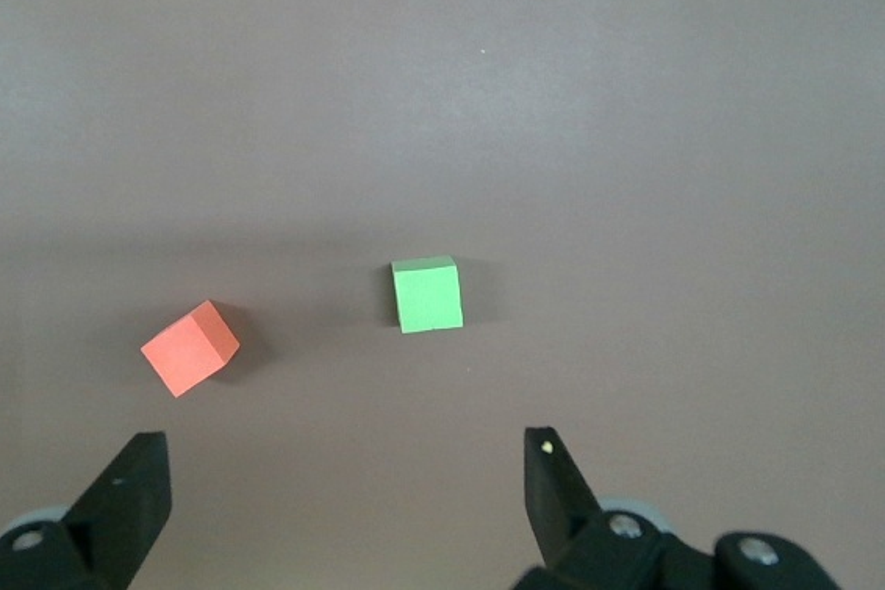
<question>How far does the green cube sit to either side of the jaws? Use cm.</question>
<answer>Right: 5.1 cm</answer>
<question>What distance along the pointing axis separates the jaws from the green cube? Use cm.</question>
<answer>39.7 cm</answer>
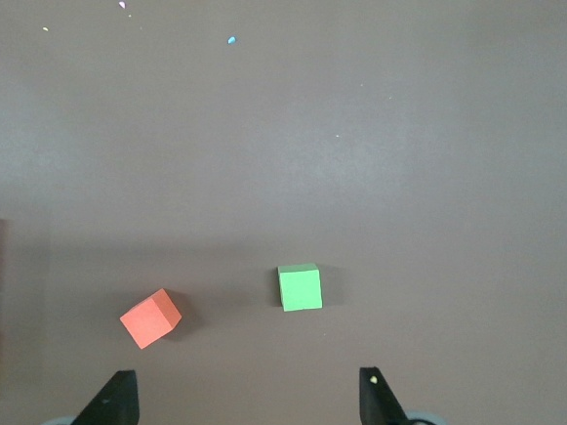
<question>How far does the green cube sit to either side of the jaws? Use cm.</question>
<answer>Right: 5.3 cm</answer>
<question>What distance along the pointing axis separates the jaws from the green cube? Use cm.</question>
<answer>39.6 cm</answer>
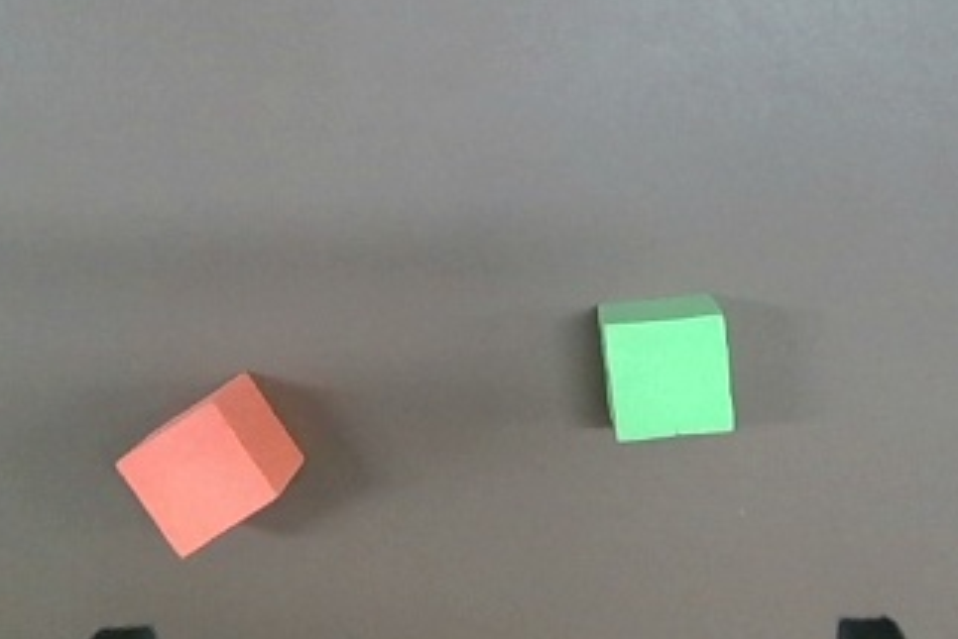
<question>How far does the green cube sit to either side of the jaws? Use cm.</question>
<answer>Right: 5.5 cm</answer>
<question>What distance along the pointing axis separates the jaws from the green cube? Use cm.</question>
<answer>39.3 cm</answer>
